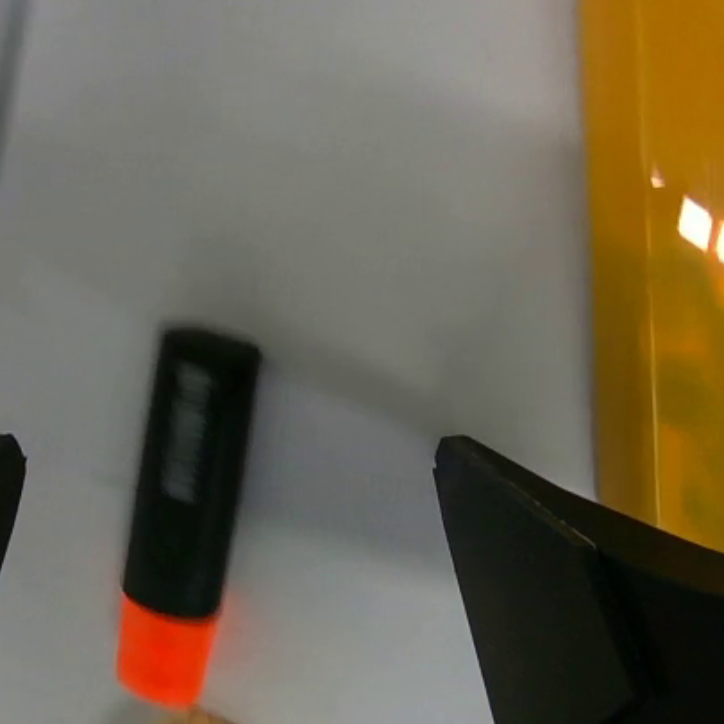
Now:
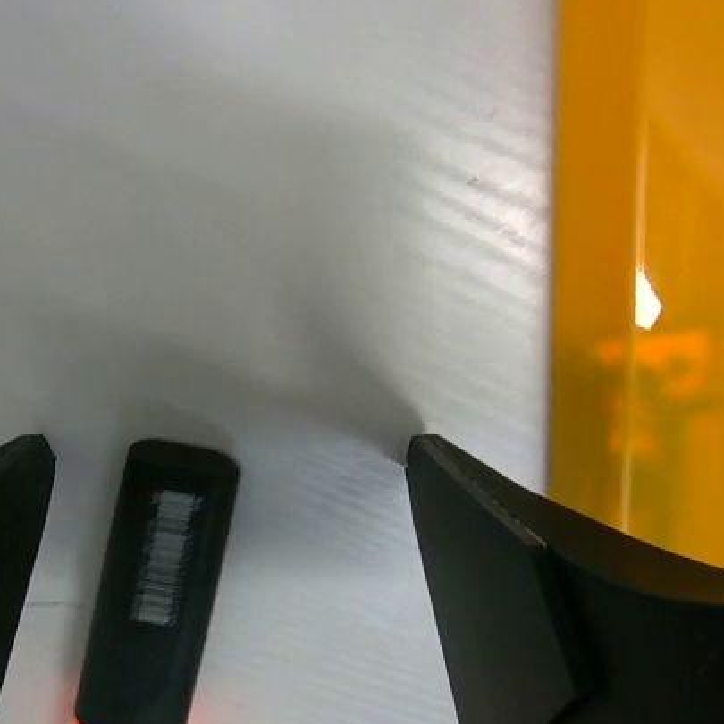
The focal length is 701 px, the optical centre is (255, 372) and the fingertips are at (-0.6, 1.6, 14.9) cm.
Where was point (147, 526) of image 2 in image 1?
[173, 405]
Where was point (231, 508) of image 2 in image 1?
[251, 392]
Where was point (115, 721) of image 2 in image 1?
[154, 593]
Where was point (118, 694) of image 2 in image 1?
[155, 568]
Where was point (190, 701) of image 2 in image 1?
[222, 581]
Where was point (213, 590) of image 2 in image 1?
[239, 474]
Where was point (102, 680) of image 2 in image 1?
[142, 553]
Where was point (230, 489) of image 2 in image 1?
[250, 374]
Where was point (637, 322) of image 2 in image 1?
[678, 231]
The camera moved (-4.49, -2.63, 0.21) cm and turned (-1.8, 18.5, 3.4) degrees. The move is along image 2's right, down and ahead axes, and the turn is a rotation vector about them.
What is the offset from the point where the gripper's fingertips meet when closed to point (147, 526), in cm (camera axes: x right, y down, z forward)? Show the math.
In image 1: (173, 405)
Lens distortion: small
Without the rotation = (173, 405) rotated by (1.8, -18.5, -3.4) degrees = (-72, 397)
Disparity in x = -72 - 147 = -219 px
Pixels from centre = -72 - 255 = -327 px
Depth = (focal length * move right - pixels from centre * move ahead) / disparity = (701 * (-4.49) - (-327) * 0.21) / (-219) = (-3147.49 - (-68.67)) / (-219) = -3078.82 / (-219) = 14.1 cm
Right of the camera = (x - centre x) * depth / focal length = (147 - 255) * 14.1 / 701 = -2.2 cm
Down from the camera = (y - centre y) * depth / focal length = (526 - 372) * 14.1 / 701 = 3.1 cm
Offset = (right, down, depth) - fingertips = (-2.2, 3.1, 14.1) - (-0.6, 1.6, 14.9) = (-1.6, 1.5, -0.8) cm
Between the fingers? yes
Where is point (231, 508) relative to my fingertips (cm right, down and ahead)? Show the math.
In image 1: (251, 392)
Lens distortion: small
Without the rotation = (251, 392) rotated by (1.8, -18.5, -3.4) degrees = (17, 378)
Disparity in x = 17 - 231 = -214 px
Pixels from centre = 17 - 255 = -238 px
Depth = (focal length * move right - pixels from centre * move ahead) / disparity = (701 * (-4.49) - (-238) * 0.21) / (-214) = (-3147.49 - (-49.98)) / (-214) = -3097.51 / (-214) = 14.5 cm
Right of the camera = (x - centre x) * depth / focal length = (231 - 255) * 14.5 / 701 = -0.5 cm
Down from the camera = (y - centre y) * depth / focal length = (508 - 372) * 14.5 / 701 = 2.8 cm
Offset = (right, down, depth) - fingertips = (-0.5, 2.8, 14.5) - (-0.6, 1.6, 14.9) = (0.1, 1.2, -0.4) cm
Between the fingers? yes
